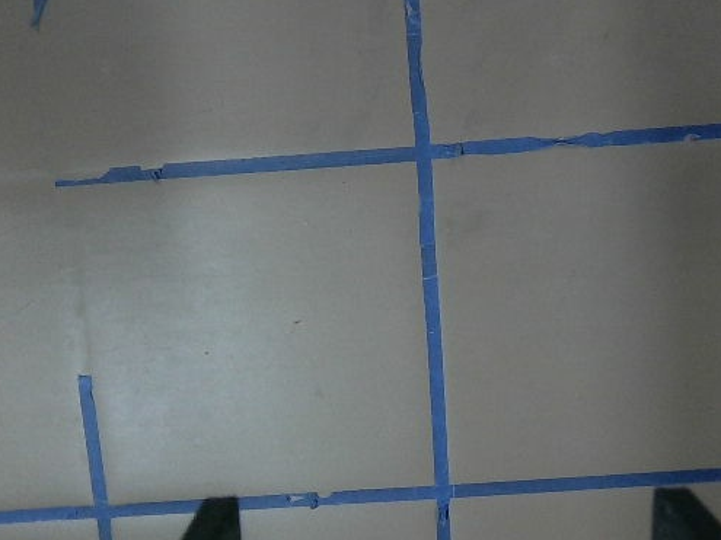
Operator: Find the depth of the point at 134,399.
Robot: 19.2 inches.
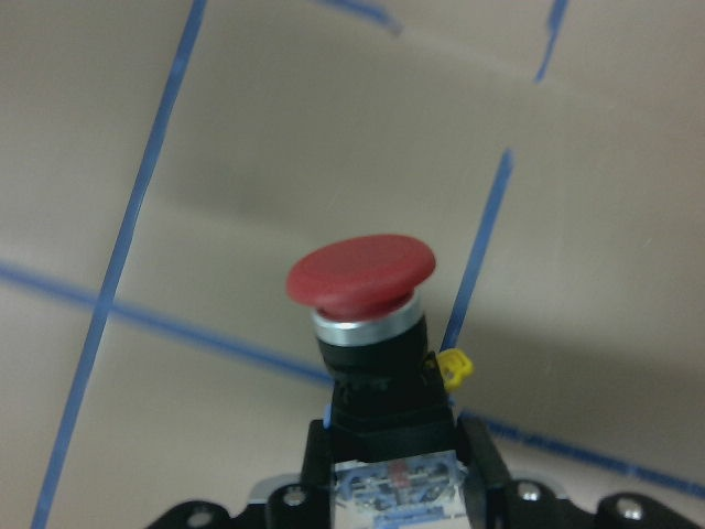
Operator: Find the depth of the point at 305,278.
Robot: 5.1 inches.
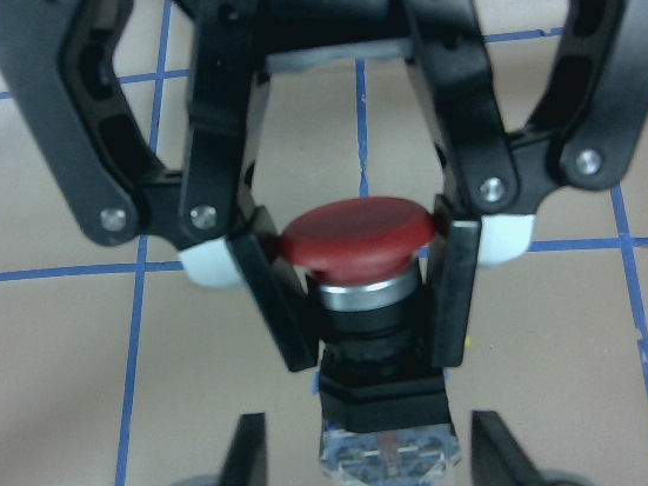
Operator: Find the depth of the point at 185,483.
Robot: 19.6 inches.
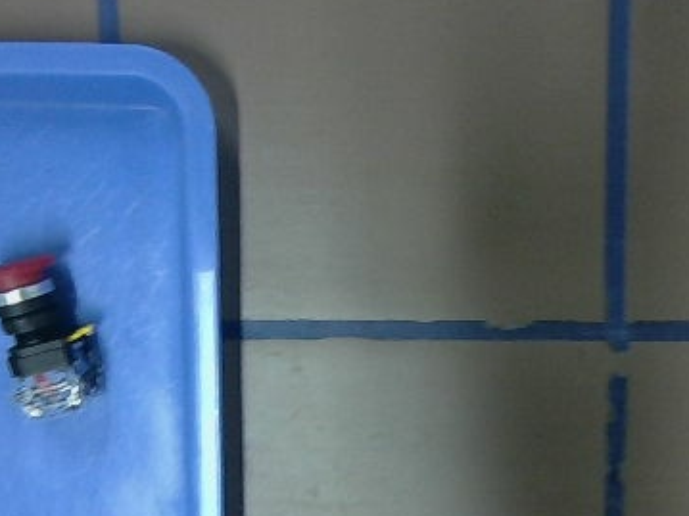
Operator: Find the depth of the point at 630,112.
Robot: 16.0 inches.
